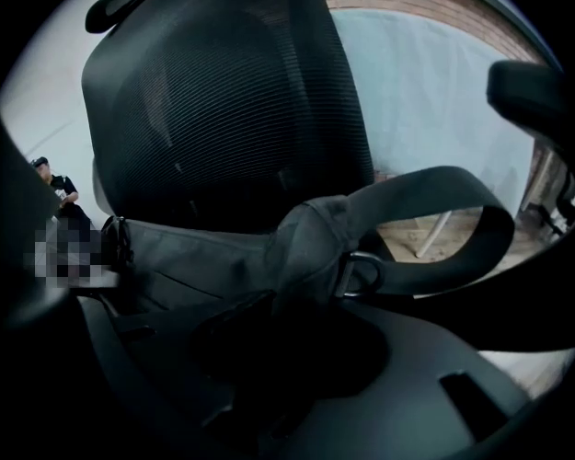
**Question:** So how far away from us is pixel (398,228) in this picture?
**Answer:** Roughly 64.0 cm

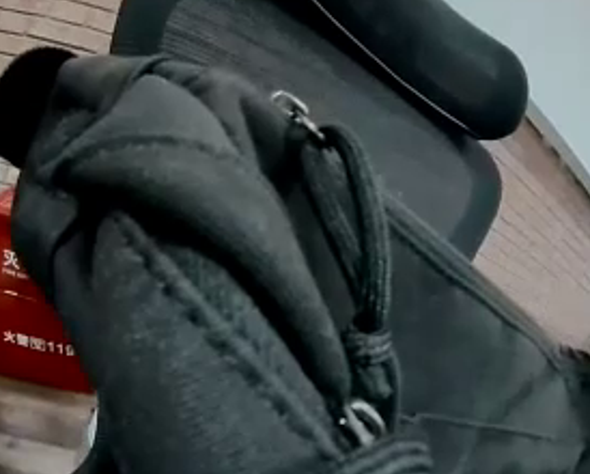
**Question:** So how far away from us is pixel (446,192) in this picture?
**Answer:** Roughly 39.4 cm

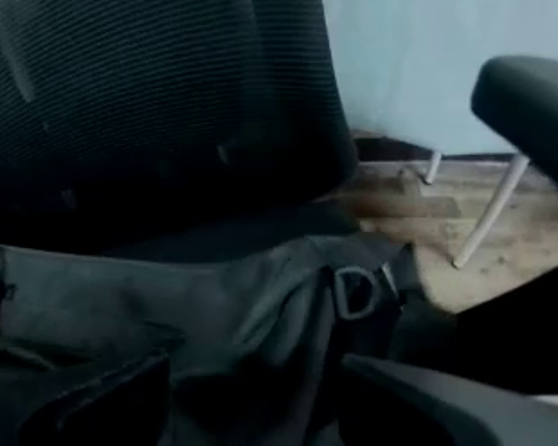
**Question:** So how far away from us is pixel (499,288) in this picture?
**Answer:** Roughly 63.0 cm

